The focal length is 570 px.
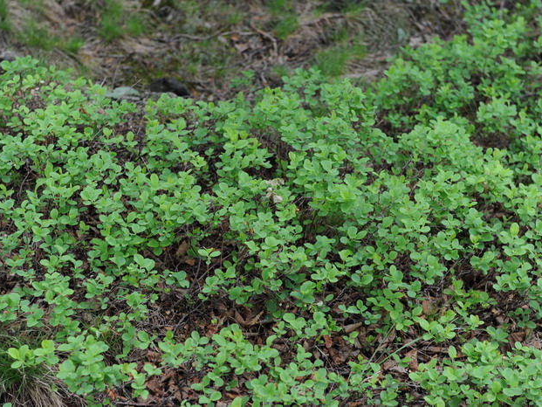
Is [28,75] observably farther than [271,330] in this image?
Yes

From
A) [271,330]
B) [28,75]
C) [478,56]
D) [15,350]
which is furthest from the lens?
[478,56]

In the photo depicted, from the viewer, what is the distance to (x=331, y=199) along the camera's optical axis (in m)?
3.45

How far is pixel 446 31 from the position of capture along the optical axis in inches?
245

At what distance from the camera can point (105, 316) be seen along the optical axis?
119 inches

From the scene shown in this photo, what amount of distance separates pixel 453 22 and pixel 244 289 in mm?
4494

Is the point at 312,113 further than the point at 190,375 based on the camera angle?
Yes

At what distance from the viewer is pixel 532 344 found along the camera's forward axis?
3436 mm

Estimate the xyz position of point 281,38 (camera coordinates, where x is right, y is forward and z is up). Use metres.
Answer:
(0.11, 5.85, 1.69)

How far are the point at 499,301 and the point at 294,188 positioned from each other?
4.89 ft

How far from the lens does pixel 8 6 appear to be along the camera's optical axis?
5.48 meters

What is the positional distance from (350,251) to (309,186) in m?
0.48

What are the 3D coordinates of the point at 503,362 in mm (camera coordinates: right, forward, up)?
(1244, 3036, -849)

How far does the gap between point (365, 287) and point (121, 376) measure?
149 centimetres

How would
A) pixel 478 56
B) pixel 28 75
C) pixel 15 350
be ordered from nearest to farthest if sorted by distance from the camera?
1. pixel 15 350
2. pixel 28 75
3. pixel 478 56

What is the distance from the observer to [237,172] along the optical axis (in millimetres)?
3716

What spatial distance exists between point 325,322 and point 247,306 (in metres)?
0.47

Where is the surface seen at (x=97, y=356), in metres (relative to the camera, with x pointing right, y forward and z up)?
(-0.83, 2.72, -0.73)

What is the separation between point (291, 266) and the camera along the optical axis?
10.5ft

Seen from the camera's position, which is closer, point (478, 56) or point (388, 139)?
point (388, 139)

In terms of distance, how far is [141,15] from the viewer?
5.94 metres

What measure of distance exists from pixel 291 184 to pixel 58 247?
1.56 metres

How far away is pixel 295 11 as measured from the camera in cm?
607
